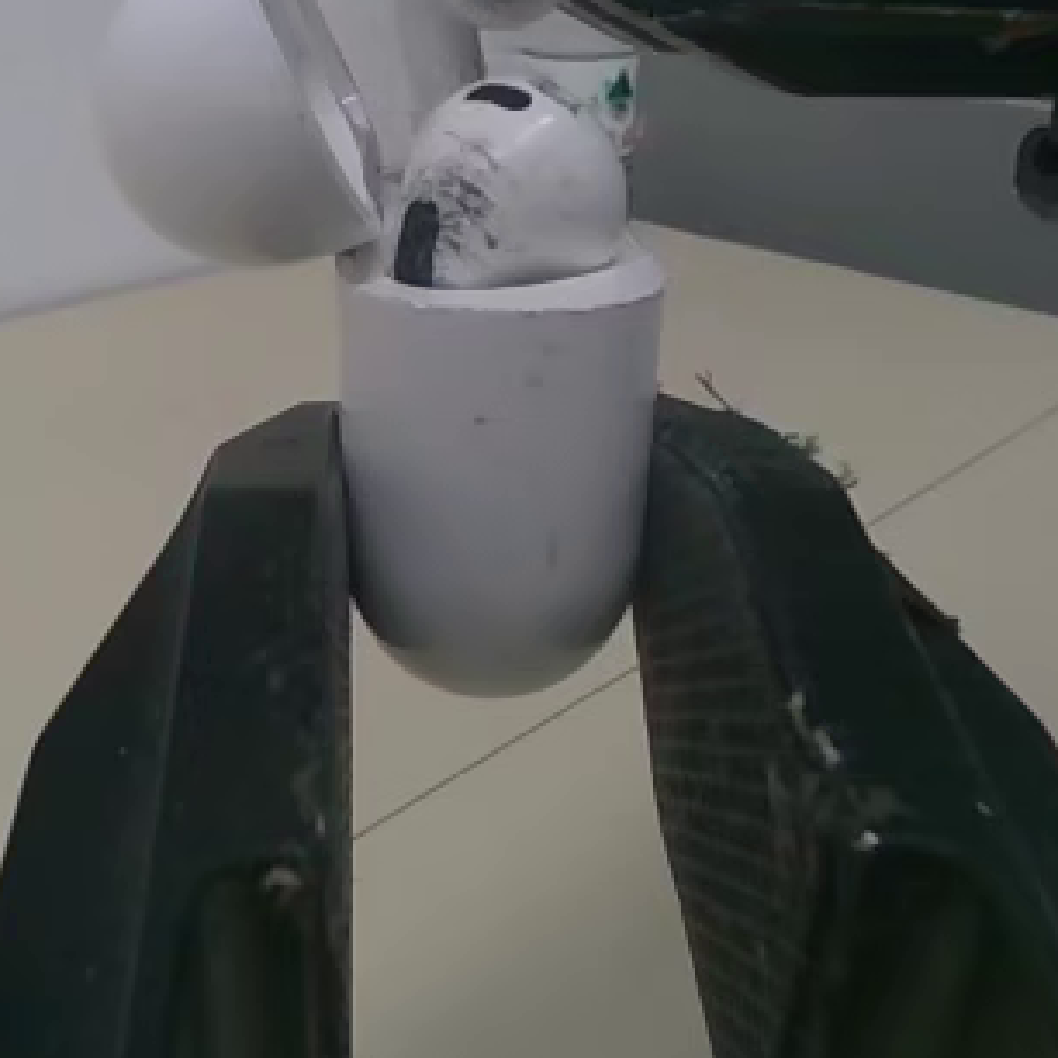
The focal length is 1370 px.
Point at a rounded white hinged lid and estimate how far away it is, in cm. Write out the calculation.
Pixel: (226, 105)
Endpoints: (116, 175), (345, 60)
Size in the image = sqrt((345 - 116)^2 + (175 - 60)^2) = 256 px
Physical size ≈ 1.6 cm
Depth = focal length * physical size / size in the image = 1370 * 1.6 / 256 = 8.6 cm
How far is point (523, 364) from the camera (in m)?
0.079
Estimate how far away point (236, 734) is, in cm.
6.3
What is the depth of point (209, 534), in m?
0.076
